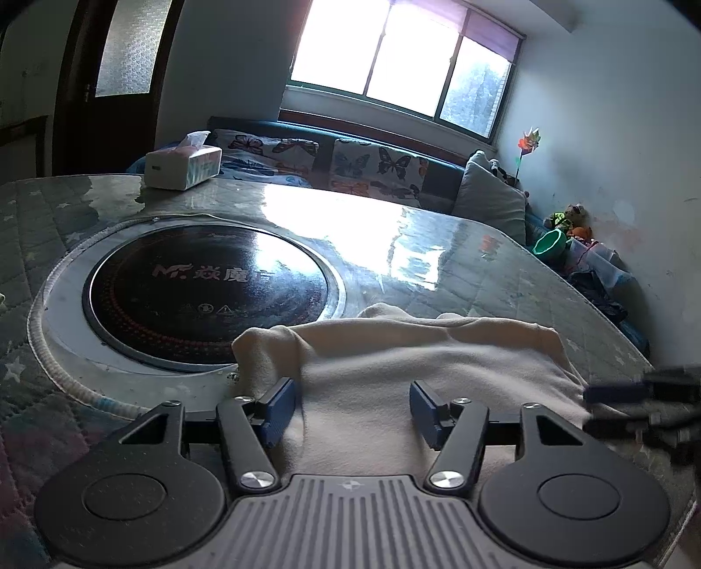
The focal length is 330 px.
Comparing the tissue box at (184, 166) and the spot at (231, 107), the smaller distance from the camera belongs to the tissue box at (184, 166).
In camera coordinates, the counter at (482, 272) has a depth of 436 mm.
Of the cream garment at (416, 363) and the round cooktop at (206, 289), the more remote from the camera is the round cooktop.
In this image, the depth of the spot at (552, 230) is roughly 1975 mm.
Going straight from the tissue box at (184, 166) to the spot at (402, 351) covers 413 mm.
